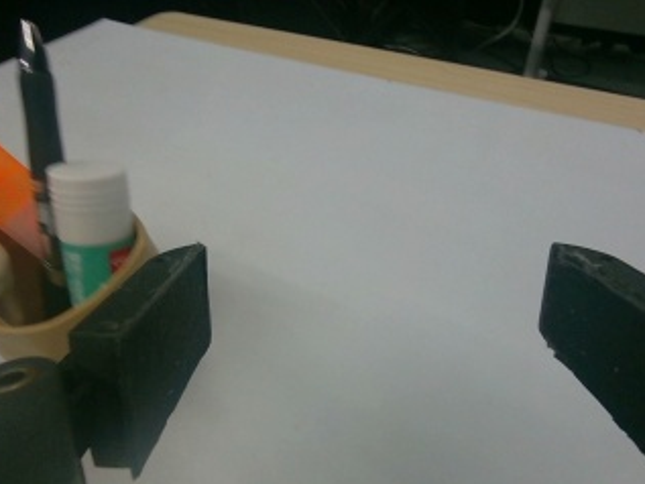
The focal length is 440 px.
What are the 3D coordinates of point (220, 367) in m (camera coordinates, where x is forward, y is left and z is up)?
(0.216, 0.049, -0.061)

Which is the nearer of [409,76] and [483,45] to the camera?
[409,76]

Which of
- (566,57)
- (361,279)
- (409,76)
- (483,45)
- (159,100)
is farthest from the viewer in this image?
(566,57)

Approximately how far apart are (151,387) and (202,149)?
298 millimetres

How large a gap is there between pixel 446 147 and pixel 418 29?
5.493ft

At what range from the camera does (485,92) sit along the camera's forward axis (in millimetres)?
408

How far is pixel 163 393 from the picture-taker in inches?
3.05

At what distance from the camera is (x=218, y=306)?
0.242 metres

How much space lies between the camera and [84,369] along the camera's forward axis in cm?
6.5

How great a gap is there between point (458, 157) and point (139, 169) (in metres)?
0.236

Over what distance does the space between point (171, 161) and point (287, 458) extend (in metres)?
0.239

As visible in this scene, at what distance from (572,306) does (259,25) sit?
1595 mm

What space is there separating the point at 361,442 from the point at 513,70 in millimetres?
1762

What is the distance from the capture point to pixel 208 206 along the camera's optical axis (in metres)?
0.300

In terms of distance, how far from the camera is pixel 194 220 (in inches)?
11.47

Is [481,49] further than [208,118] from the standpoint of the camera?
Yes

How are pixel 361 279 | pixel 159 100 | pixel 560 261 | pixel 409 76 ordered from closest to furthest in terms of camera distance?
pixel 560 261 → pixel 361 279 → pixel 159 100 → pixel 409 76

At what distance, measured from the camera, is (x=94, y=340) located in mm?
64

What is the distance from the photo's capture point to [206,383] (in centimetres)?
21.1

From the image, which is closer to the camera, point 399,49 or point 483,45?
point 483,45

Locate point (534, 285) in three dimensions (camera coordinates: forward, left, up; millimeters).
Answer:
(232, -113, -23)

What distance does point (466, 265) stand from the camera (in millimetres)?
245

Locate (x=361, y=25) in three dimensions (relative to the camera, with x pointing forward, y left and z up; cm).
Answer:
(177.5, -15.7, 87.6)
